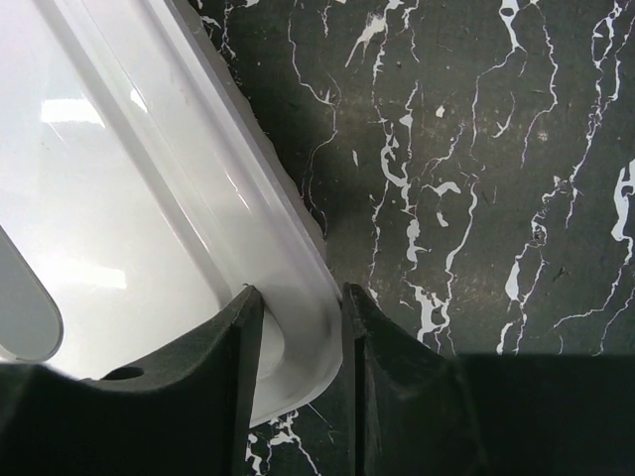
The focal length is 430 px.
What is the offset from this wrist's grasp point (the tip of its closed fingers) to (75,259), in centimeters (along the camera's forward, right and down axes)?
(0.1, -7.8, -1.2)

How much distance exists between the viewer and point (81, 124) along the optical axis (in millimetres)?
138

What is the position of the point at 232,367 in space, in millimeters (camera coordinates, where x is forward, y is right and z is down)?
(108, -21, 33)

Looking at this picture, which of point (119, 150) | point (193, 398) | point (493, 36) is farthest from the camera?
point (493, 36)

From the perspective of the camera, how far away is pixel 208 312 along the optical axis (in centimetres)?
14.7

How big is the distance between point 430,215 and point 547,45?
12.0 cm

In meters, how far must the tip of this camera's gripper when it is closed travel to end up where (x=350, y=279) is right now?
0.15

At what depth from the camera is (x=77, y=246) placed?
14.9 centimetres

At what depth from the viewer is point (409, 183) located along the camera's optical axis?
27.8 cm

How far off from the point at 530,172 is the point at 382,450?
0.783 feet

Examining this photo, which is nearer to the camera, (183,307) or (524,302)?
(183,307)

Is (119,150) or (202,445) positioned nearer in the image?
(202,445)

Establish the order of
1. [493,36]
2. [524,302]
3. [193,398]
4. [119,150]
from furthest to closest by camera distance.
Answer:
[524,302] > [493,36] > [119,150] > [193,398]

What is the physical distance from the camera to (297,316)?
143 millimetres

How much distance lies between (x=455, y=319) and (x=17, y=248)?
0.826 ft

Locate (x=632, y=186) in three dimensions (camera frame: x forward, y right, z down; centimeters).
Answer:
(25.9, 19.3, -3.1)

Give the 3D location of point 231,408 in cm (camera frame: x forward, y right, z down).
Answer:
(10.7, -2.1, 4.2)

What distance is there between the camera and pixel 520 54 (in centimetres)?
25.2

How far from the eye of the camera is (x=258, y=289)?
142mm

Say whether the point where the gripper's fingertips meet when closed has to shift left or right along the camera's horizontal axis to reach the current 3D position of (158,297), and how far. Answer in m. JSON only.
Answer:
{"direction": "left", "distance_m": 0.049}

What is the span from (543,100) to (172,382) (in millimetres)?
268

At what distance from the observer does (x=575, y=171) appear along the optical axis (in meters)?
0.26

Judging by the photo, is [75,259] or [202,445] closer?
[202,445]

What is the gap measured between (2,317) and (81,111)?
8.6 centimetres

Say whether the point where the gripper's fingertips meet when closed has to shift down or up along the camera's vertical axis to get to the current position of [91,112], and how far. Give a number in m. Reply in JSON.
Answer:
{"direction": "up", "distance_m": 0.059}

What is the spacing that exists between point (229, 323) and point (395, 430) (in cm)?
5.4

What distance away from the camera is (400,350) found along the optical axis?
0.09m
